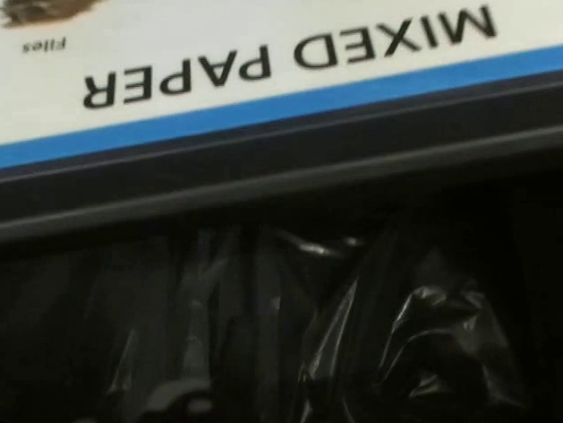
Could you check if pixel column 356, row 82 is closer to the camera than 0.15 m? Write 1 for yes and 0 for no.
0
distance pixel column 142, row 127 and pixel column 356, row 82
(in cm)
That's roughly 7.4 cm.
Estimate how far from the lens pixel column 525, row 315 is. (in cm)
That's 53.5 cm.
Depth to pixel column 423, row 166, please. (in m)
Depth: 0.206 m.
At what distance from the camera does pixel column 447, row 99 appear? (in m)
The camera is 0.216 m from pixel column 447, row 99.
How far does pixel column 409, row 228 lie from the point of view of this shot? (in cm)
Looks like 60.3 cm.
